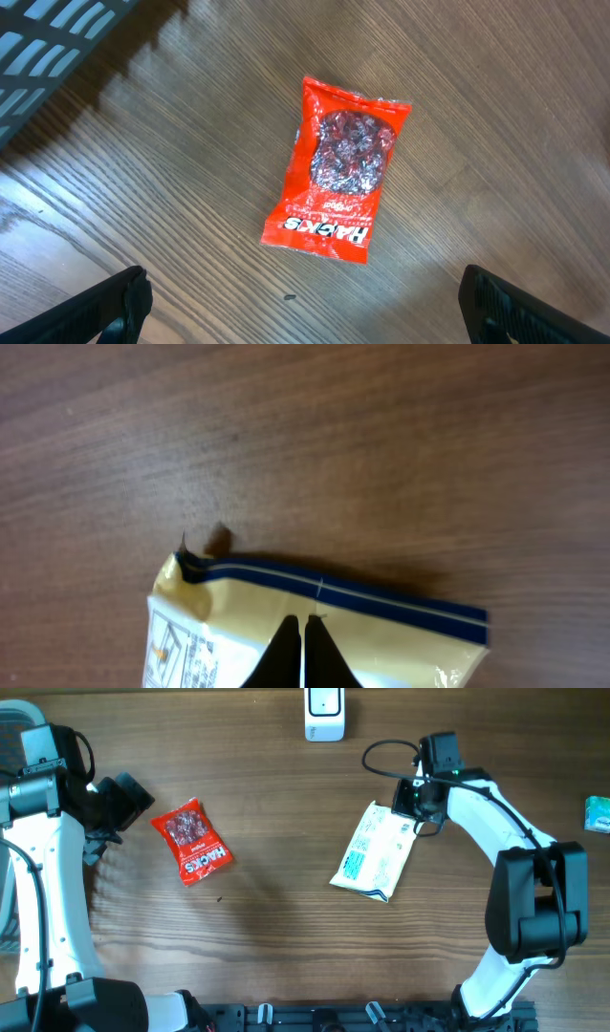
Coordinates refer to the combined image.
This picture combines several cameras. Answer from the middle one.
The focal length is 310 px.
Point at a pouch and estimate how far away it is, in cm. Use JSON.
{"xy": [382, 625], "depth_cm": 12.2}
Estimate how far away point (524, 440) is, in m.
0.108
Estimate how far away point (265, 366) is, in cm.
12.6
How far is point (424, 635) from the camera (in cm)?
11.9
